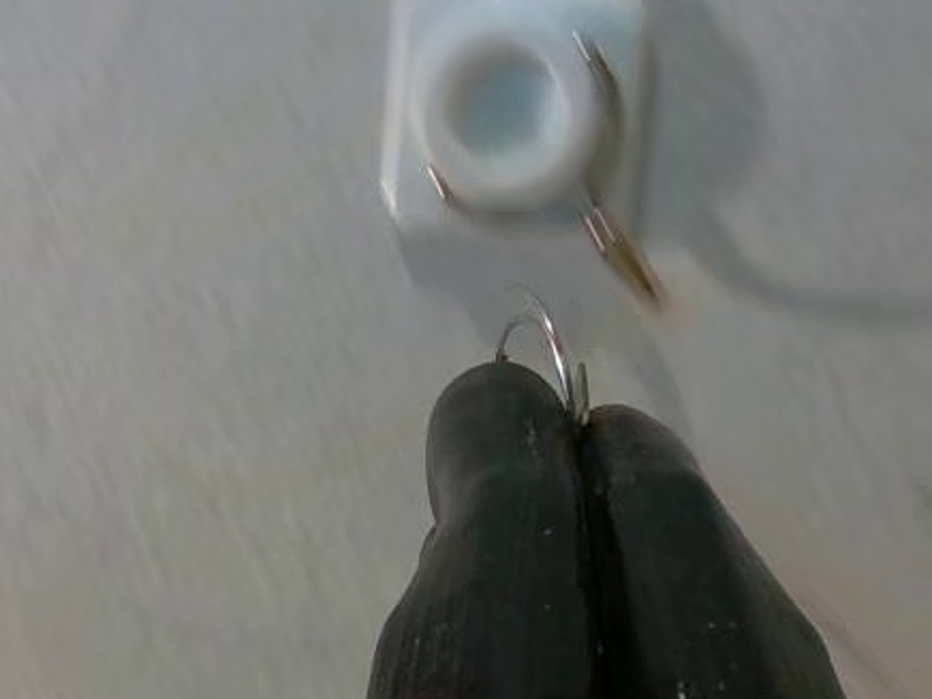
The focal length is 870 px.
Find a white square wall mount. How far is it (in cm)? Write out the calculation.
Pixel: (511, 157)
Opposite edges: (388, 101), (644, 111)
Size in pixels = sqrt((644 - 388)^2 + (111 - 101)^2) = 256 px
Real size ≈ 4.4 cm
Depth = focal length * real size / size in pixels = 870 * 4.4 / 256 = 15.0 cm
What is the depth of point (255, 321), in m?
0.17
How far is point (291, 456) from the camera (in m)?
0.17
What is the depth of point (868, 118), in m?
0.14
